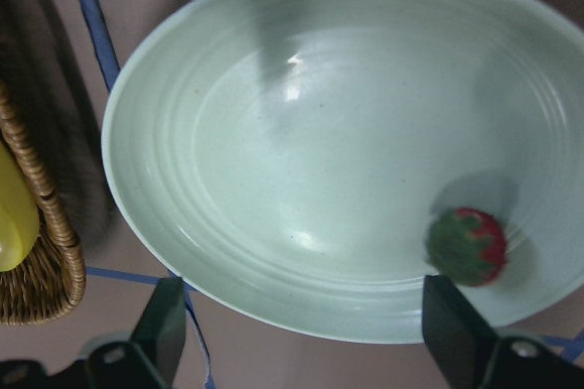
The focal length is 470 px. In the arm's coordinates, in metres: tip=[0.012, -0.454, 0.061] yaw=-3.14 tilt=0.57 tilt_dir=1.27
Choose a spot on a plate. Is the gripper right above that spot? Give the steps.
Plate: pixel (323, 104)
Where the gripper would land: (323, 178)
Error right in the image ≈ -0.002 m
Error up in the image ≈ 0.039 m
Image right, in the arm's axes = (cos(yaw), sin(yaw)) = (cos(-3.14), sin(-3.14)) = (-1.000, -0.002)
Image up, in the arm's axes = (-sin(yaw), cos(yaw)) = (0.002, -1.000)
Move = error right × image right + error up × image up = -0.002 × (-1.000, -0.002) + 0.039 × (0.002, -1.000) = (0.002, -0.039) m
New position = tip + move = (0.012, -0.454) + (0.002, -0.039) = (0.014, -0.493) m
Distance to move = √(0.002² + (-0.039)²) = 0.039 m
Lined up (within 0.02 m)? 0.039 ≥ 0.02, so no
